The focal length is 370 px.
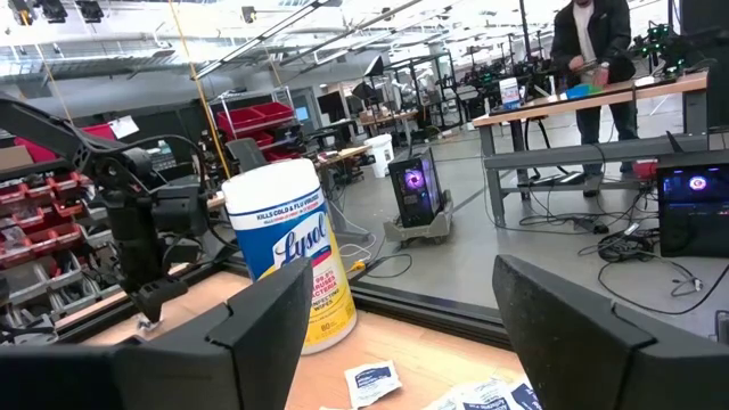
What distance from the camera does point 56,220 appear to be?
5.469ft

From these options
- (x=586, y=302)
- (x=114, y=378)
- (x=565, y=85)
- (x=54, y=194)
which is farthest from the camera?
(x=565, y=85)

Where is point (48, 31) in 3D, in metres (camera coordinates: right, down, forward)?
(-2.619, -1.451, 3.023)

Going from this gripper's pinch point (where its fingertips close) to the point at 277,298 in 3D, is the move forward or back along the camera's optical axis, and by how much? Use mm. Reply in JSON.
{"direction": "back", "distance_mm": 33}

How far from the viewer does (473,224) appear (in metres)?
2.841

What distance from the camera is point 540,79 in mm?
2296

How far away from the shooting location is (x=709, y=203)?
1764 millimetres

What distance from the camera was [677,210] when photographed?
183.7 centimetres

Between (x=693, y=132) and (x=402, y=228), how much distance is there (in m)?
1.707

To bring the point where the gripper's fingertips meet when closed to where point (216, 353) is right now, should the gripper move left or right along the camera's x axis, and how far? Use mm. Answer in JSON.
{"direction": "left", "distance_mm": 33}

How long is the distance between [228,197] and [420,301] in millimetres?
257

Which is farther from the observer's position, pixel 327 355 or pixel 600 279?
pixel 600 279

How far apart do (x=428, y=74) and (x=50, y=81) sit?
4.089 meters

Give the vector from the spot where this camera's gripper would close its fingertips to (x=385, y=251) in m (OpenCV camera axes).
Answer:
(0.140, 0.309, 2.626)

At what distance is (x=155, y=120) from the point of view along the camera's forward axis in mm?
3651

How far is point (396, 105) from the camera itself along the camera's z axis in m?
4.836

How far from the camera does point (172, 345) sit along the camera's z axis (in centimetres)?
5.7

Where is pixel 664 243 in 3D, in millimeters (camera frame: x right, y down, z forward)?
(1572, 191, 1916)

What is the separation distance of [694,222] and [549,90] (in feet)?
3.460

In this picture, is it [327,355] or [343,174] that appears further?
[343,174]

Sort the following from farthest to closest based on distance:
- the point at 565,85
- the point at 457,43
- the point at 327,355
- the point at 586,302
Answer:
1. the point at 457,43
2. the point at 565,85
3. the point at 327,355
4. the point at 586,302

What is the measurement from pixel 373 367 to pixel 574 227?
8.053ft

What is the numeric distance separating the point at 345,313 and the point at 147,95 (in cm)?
427.8

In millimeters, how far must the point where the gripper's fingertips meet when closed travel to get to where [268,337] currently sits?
48

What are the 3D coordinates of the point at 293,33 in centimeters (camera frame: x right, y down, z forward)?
(-88.4, -213.1, 452.0)

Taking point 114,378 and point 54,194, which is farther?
point 54,194

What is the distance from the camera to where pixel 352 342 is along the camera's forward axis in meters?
0.440
